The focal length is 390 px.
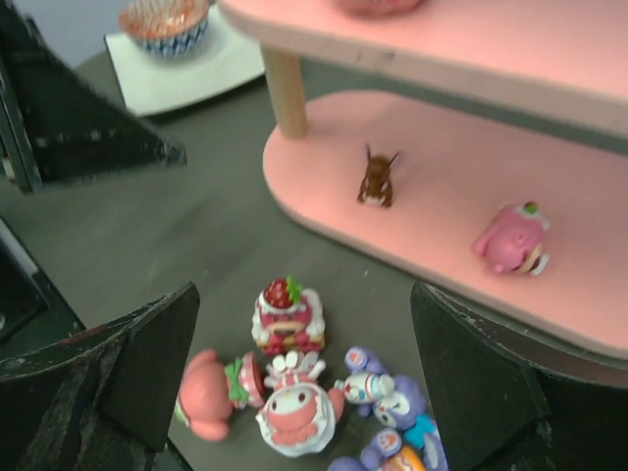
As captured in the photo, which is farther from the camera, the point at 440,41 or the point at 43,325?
the point at 43,325

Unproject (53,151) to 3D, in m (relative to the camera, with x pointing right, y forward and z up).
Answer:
(-0.136, 0.199, 0.046)

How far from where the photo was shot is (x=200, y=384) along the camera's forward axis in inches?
9.97

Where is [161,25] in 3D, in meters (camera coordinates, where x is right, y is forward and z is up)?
(-0.215, 0.536, 0.301)

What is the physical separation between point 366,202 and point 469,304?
116 mm

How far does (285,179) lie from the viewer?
355mm

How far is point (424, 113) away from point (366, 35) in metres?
0.227

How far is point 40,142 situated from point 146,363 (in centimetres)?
15.8

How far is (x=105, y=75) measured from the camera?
21.27 inches

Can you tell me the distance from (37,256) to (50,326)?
0.087m

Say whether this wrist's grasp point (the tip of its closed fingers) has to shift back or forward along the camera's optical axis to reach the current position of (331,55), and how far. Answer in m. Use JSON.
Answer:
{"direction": "forward", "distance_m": 0.040}

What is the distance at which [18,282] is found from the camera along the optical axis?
1.155 feet

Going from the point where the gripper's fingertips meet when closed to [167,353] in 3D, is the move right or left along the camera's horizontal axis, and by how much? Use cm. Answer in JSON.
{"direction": "left", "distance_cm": 4.1}

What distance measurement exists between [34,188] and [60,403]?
169 millimetres

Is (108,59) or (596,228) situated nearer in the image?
(596,228)

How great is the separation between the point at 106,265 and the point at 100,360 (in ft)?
1.045

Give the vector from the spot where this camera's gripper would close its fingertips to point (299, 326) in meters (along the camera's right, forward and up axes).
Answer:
(-0.006, 0.115, -0.040)

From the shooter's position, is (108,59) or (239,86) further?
(108,59)

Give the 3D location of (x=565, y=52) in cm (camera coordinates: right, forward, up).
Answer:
(10.0, 15.1, 7.4)

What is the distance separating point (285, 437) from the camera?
0.768 ft

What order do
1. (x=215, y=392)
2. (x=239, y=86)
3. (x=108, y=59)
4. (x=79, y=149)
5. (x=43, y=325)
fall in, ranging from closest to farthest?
(x=79, y=149) < (x=215, y=392) < (x=43, y=325) < (x=239, y=86) < (x=108, y=59)

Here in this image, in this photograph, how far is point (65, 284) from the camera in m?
0.353

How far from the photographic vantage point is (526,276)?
0.277 m

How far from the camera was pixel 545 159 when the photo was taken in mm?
333

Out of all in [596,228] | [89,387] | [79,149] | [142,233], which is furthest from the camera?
[142,233]

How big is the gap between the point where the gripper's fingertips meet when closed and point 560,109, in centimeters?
12.4

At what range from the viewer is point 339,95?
0.410 metres
